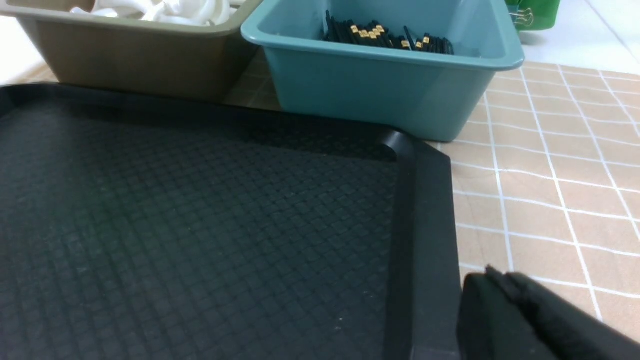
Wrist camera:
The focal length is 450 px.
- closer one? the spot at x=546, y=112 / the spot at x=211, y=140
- the spot at x=211, y=140
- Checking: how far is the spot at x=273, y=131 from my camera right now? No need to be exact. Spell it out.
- forty-one centimetres
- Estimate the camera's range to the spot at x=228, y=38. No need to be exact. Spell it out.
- thirty-nine centimetres
